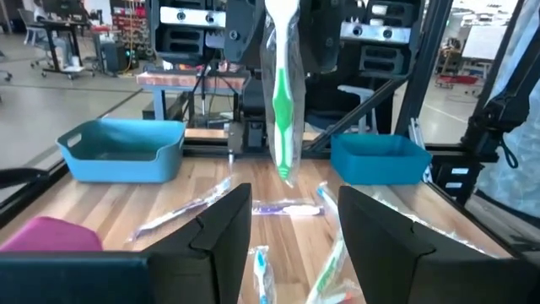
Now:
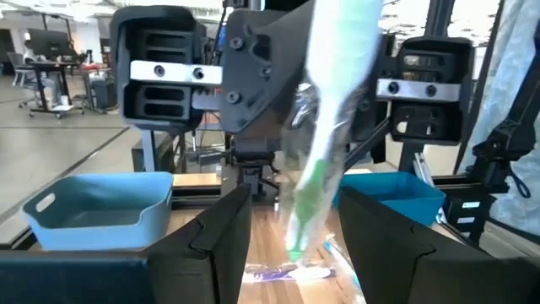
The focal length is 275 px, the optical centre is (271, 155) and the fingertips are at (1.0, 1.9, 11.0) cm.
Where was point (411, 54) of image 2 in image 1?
[378, 4]
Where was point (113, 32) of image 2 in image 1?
out of view
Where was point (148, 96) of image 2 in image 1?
[172, 37]
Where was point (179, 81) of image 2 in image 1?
[195, 24]
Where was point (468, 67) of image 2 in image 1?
[419, 15]
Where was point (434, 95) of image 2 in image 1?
[389, 37]
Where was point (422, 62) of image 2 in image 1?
[387, 11]
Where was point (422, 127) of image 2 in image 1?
[383, 65]
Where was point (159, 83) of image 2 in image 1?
[181, 25]
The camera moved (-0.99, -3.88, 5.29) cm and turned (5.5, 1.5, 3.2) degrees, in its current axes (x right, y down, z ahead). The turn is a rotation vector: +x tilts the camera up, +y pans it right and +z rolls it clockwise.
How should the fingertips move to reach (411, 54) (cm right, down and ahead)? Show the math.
Same point in image 1: (378, 4)
Lens distortion: small
Without the rotation = (378, 4) rotated by (-5.5, -1.5, -3.2) degrees = (358, 33)
Disparity in x = 358 − 411 = -53 px
Pixels from centre = 358 − 271 = 87 px
Depth = (focal length × move right − pixels from centre × move ahead) / disparity = (275 × (-0.99) − 87 × 5.29) / (-53) = (-272.25 − 460.23) / (-53) = -732.48 / (-53) = 13.8 cm
Right of the camera = (x − centre x) × depth / focal length = (411 − 271) × 13.8 / 275 = 7.0 cm
Down from the camera = (y − centre y) × depth / focal length = (54 − 155) × 13.8 / 275 = -5.1 cm
From the fingertips = (right, down, depth) − fingertips = (7.0, -5.1, 13.8) − (1.0, 1.9, 11.0) = (6.0, -7.0, 2.8) cm
If I closed now, would that point be between the fingertips? no
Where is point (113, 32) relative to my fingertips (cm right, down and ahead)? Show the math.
Same point in image 1: out of view, so can't triangulate
Depth ≈ 13.7 cm
Right of the camera = (x − centre x) × depth / focal length = (113 − 271) × 13.7 / 275 = -7.9 cm
Down from the camera = (y − centre y) × depth / focal length = (32 − 155) × 13.7 / 275 = -6.1 cm
From the fingertips = (right, down, depth) − fingertips = (-7.9, -6.1, 13.7) − (1.0, 1.9, 11.0) = (-8.9, -8.0, 2.7) cm
If I closed now, would that point be between the fingertips? no
